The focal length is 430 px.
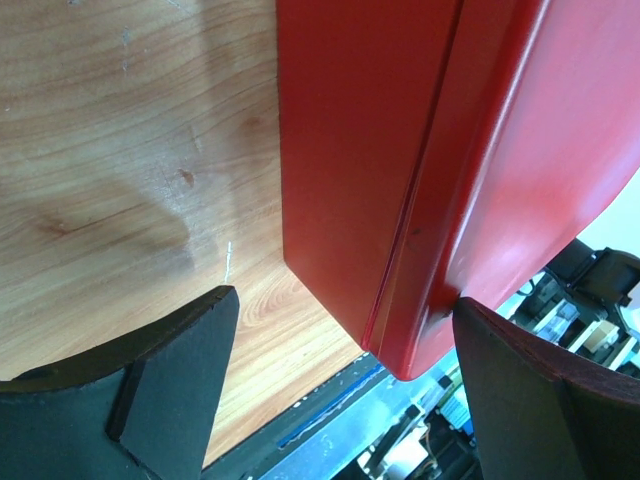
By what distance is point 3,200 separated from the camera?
9.9 centimetres

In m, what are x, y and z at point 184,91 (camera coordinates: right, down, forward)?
(-0.034, -0.037, 0.110)

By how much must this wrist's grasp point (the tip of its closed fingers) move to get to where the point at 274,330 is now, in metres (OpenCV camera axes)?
(-0.032, 0.029, 0.086)

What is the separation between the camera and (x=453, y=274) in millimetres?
121

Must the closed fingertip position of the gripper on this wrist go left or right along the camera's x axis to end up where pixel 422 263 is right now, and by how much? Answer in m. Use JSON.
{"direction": "right", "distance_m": 0.020}

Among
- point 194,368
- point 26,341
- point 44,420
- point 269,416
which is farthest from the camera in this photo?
point 269,416

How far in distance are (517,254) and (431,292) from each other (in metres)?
0.064

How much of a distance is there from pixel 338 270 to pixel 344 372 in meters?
0.255

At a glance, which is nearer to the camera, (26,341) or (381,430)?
(26,341)

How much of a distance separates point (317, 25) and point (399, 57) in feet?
0.086

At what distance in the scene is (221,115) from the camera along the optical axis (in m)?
0.121

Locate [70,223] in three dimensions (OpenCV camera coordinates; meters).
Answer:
(-0.064, -0.004, 0.114)

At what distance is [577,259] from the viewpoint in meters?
0.542

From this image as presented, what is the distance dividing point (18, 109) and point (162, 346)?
0.056 m

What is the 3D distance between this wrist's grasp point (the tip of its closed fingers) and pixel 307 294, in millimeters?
85

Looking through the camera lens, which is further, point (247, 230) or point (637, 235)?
point (637, 235)

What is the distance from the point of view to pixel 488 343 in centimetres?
10.6

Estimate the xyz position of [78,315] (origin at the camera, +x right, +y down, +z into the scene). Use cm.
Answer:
(-7.4, 2.3, 13.7)

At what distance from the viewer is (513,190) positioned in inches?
4.44

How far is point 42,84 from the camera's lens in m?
0.089

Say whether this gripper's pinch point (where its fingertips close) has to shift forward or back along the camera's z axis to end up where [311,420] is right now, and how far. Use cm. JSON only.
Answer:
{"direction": "forward", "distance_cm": 26.5}

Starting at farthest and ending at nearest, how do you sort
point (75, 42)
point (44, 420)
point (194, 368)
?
point (194, 368) → point (75, 42) → point (44, 420)

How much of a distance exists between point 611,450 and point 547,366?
0.025 metres

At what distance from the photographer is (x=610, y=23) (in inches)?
3.48

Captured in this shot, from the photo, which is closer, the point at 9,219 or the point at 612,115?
the point at 9,219

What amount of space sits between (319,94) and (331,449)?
0.583m

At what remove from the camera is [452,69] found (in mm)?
80
